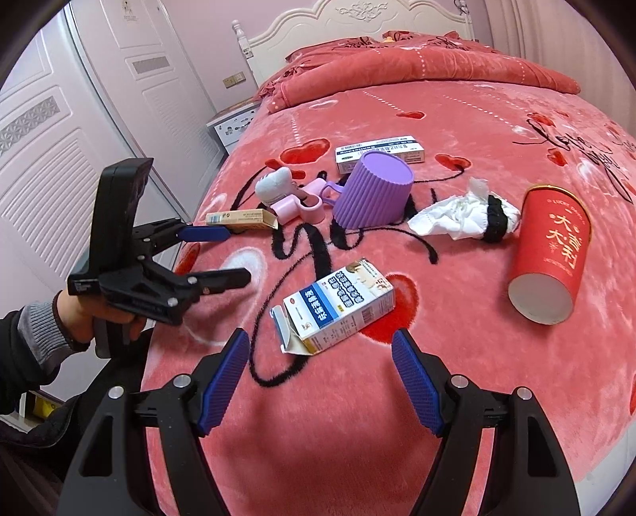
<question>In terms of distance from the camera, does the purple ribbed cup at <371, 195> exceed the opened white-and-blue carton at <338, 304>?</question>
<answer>yes</answer>
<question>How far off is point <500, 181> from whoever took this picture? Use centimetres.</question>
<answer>21.3</answer>
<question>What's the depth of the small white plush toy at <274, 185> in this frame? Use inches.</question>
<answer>9.6</answer>
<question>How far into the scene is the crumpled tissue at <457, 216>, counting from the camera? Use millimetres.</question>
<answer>166</answer>
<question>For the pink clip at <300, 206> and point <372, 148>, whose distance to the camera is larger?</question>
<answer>point <372, 148></answer>
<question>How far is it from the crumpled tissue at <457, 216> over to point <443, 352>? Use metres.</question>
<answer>0.103</answer>
